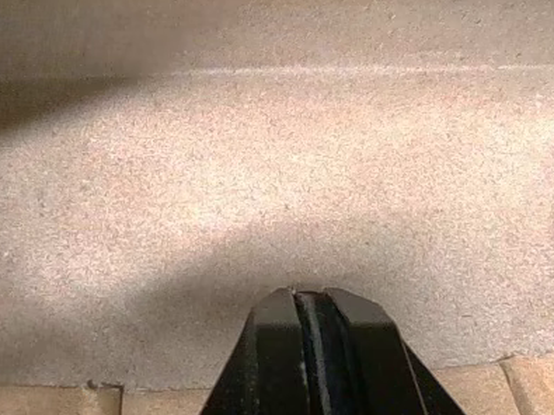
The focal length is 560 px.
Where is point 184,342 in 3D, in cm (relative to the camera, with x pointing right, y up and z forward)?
(-1.6, -2.4, 9.6)

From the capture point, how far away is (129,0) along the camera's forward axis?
115mm

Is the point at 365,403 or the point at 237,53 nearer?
the point at 365,403

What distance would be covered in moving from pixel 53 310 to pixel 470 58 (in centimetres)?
11.5

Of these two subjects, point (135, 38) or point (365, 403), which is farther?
point (135, 38)

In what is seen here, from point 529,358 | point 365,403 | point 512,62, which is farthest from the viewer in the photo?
point 512,62

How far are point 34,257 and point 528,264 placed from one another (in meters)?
0.099

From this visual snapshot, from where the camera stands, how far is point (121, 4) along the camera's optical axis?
0.380 feet

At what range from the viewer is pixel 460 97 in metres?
0.141

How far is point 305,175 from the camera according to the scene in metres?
0.121

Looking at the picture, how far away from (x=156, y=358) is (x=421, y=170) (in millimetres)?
72

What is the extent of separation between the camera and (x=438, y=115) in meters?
0.137

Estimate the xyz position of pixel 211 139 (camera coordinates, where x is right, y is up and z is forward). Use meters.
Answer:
(-0.014, 0.015, 0.122)

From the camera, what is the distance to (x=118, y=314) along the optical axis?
0.319 ft

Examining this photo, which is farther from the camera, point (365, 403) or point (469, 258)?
point (469, 258)

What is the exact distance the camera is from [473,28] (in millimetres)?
138

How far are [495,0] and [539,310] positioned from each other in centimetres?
7.2

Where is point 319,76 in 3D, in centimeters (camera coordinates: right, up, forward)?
(1.0, 3.1, 13.6)

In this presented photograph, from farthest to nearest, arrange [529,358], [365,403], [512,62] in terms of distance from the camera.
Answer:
[512,62] > [529,358] > [365,403]

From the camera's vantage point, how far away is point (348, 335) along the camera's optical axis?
0.242ft

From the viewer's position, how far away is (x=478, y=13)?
5.31 inches

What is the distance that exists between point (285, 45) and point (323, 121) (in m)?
0.020

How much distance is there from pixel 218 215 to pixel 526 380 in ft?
0.216
